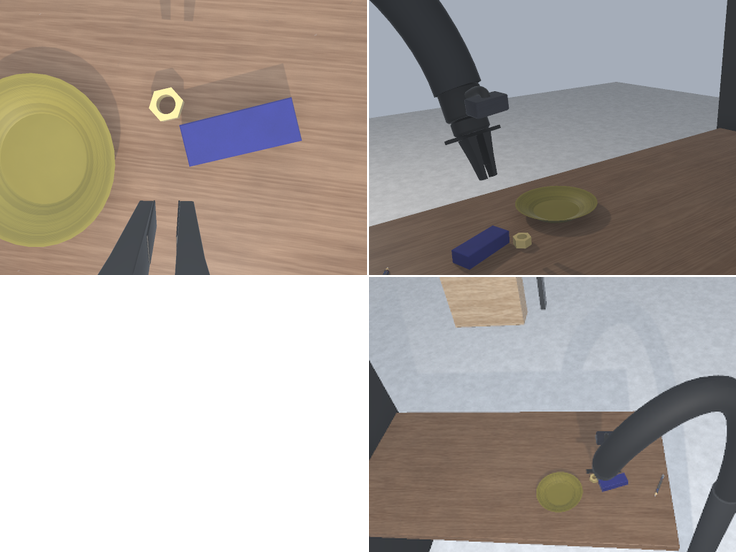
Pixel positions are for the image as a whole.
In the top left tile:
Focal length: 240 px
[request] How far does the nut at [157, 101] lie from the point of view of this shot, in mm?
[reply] 205 millimetres
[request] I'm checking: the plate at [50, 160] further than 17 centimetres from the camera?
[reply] yes
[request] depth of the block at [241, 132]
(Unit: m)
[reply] 0.188 metres
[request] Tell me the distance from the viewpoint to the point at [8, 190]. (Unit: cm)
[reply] 22.6 centimetres
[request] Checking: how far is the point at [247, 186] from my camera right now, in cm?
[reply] 21.1 centimetres
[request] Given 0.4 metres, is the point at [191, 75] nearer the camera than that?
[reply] yes
